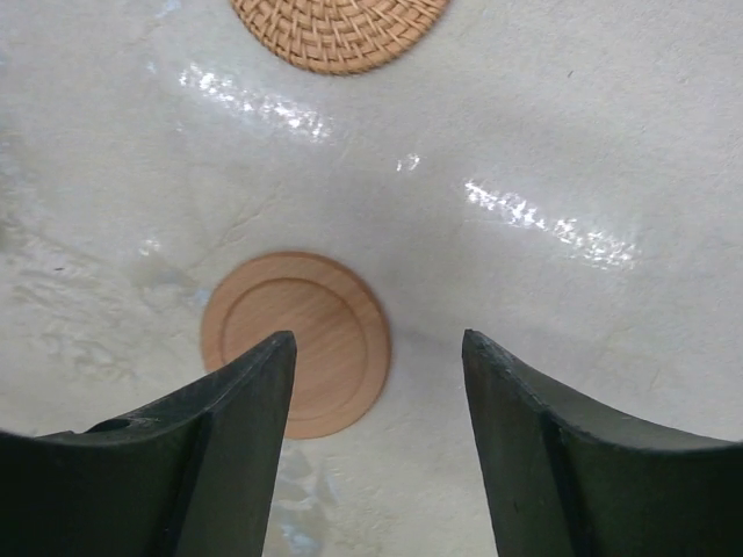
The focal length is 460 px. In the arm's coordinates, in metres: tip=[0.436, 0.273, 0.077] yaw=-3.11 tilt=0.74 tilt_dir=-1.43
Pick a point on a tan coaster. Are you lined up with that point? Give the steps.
Tan coaster: pixel (339, 37)
Going straight down, the gripper lands at: (391, 306)
Offset right in the image ≈ -0.020 m
Offset up in the image ≈ 0.112 m
Image right, in the arm's axes = (cos(yaw), sin(yaw)) = (cos(-3.11), sin(-3.11)) = (-1.000, -0.032)
Image up, in the arm's axes = (-sin(yaw), cos(yaw)) = (0.032, -1.000)
Move = offset right · image right + offset up · image up = -0.020 · (-1.000, -0.032) + 0.112 · (0.032, -1.000) = (0.024, -0.111) m
Goal = tip + move = (0.436, 0.273) + (0.024, -0.111) = (0.460, 0.162) m
Length of the move = √(0.024² + (-0.111)²) = 0.114 m
Lined up (within 0.02 m)? 0.114 ≥ 0.02, so no
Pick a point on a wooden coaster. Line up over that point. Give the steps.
Wooden coaster: pixel (305, 295)
Going straight down, the gripper lands at: (391, 306)
Offset right in the image ≈ -0.039 m
Offset up in the image ≈ 0.005 m
Image right, in the arm's axes = (cos(yaw), sin(yaw)) = (cos(-3.11), sin(-3.11)) = (-1.000, -0.032)
Image up, in the arm's axes = (-sin(yaw), cos(yaw)) = (0.032, -1.000)
Move = offset right · image right + offset up · image up = -0.039 · (-1.000, -0.032) + 0.005 · (0.032, -1.000) = (0.039, -0.004) m
Goal = tip + move = (0.436, 0.273) + (0.039, -0.004) = (0.475, 0.269) m
Length of the move = √(0.039² + (-0.004)²) = 0.039 m
Lined up already (within 0.02 m)? 0.039 ≥ 0.02, so no
